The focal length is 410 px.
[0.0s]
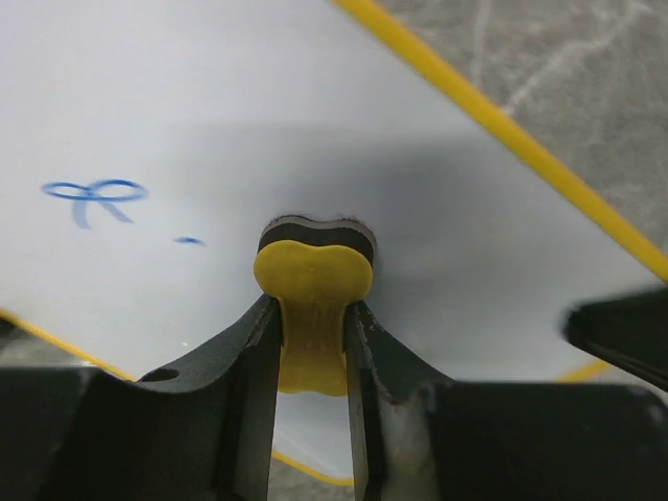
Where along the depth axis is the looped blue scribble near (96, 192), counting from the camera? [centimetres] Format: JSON {"estimate_cm": 14.1}
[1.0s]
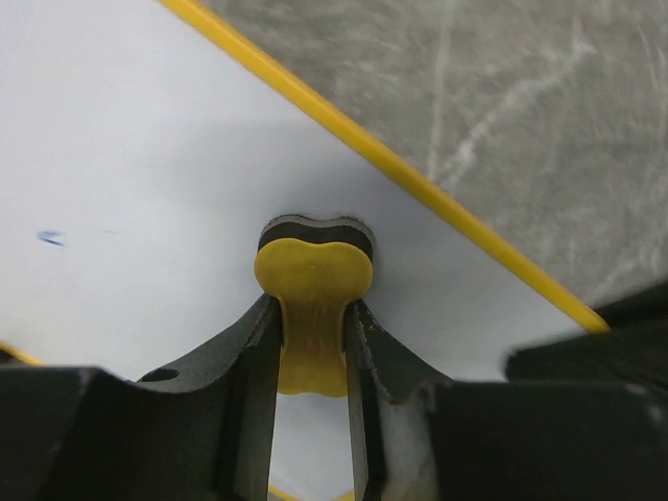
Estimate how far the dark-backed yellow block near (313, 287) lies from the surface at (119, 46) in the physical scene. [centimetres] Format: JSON {"estimate_cm": 9.4}
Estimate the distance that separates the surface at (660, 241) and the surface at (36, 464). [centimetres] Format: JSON {"estimate_cm": 46.7}
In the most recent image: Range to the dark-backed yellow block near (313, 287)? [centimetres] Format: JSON {"estimate_cm": 12.9}
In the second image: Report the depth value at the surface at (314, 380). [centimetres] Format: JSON {"estimate_cm": 14.7}
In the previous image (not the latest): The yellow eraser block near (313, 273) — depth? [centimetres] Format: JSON {"estimate_cm": 12.7}
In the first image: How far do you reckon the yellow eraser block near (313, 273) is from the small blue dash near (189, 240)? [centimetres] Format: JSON {"estimate_cm": 5.1}
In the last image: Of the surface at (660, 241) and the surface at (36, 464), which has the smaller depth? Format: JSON {"estimate": "surface at (36, 464)"}
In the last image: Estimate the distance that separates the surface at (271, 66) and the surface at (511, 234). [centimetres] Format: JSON {"estimate_cm": 26.3}
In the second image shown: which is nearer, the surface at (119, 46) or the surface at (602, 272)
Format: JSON {"estimate": "surface at (119, 46)"}
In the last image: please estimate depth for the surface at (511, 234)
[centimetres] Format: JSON {"estimate_cm": 32.3}
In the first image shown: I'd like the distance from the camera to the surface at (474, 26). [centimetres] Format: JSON {"estimate_cm": 26.9}
